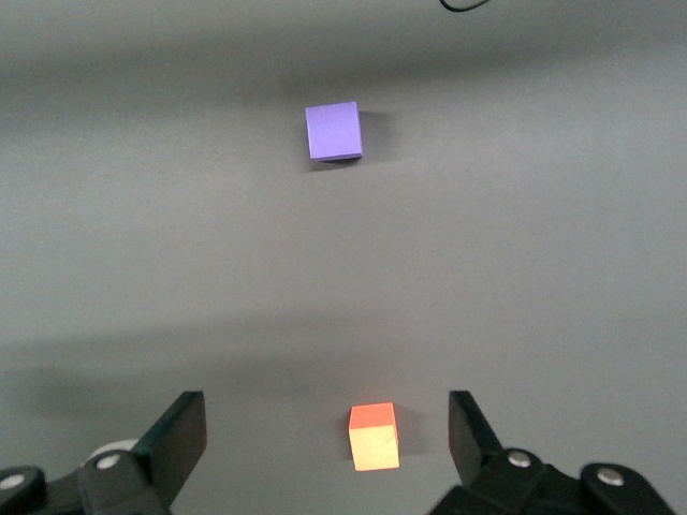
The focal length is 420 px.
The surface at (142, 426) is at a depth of 649mm.
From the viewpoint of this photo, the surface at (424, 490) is 623mm away.
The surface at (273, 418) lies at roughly 626mm from the camera.
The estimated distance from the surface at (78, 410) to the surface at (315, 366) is 392mm.
